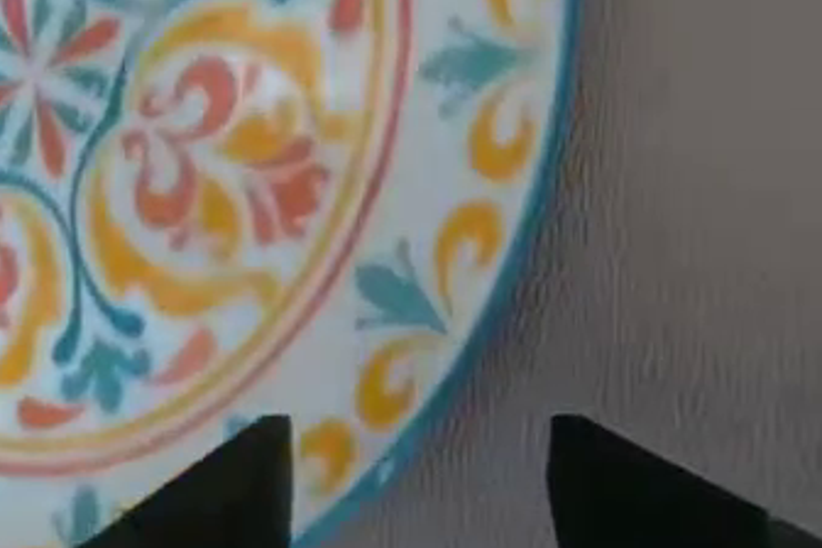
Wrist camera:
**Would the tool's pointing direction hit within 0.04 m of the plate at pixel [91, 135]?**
No.

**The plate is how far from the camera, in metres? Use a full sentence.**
The range from the camera to the plate is 0.145 m.

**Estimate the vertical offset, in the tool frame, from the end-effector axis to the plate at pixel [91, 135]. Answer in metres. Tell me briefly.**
Go 0.036 m up.

